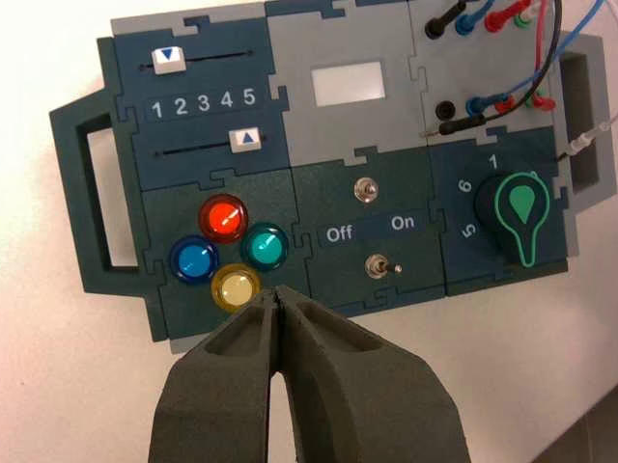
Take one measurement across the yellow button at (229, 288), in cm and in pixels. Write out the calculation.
Real span ≈ 3.3 cm
Edges: (214, 300), (253, 269)
Span in pixels = √((253 − 214)² + (300 − 269)²) = 50 px
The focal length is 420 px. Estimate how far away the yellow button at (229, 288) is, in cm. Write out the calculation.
Distance = focal length × real span / span in pixels = 420 × 3.3 / 50 = 27.7 cm
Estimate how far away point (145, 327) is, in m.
0.368
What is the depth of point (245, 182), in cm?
28.2
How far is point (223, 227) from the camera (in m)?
0.273
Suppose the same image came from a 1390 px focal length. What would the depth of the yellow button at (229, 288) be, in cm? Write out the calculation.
Distance = focal length × real span / span in pixels = 1390 × 3.3 / 50 = 91.7 cm
